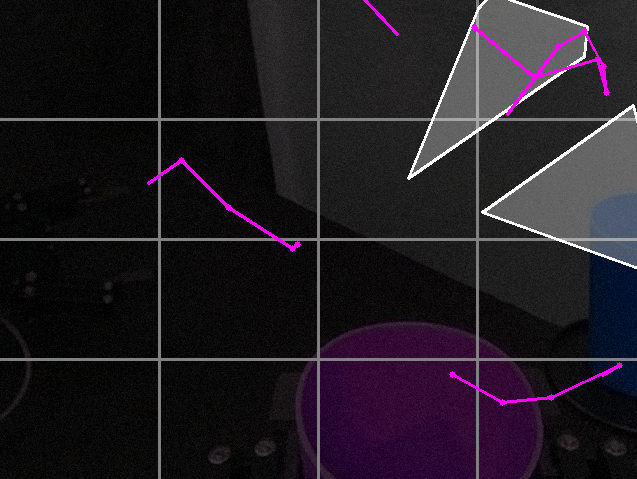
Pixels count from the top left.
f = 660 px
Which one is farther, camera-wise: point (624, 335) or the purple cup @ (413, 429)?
Point (624, 335), by depth.
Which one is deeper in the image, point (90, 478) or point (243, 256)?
My answer is point (243, 256).
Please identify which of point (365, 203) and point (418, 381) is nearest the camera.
Point (418, 381) is closest.
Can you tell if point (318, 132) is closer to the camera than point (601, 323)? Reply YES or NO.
NO
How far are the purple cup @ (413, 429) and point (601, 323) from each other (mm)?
They're about 163 millimetres apart.
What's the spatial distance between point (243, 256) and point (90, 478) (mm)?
Approximately 254 millimetres.
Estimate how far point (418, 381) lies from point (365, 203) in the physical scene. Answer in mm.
910 millimetres or so.
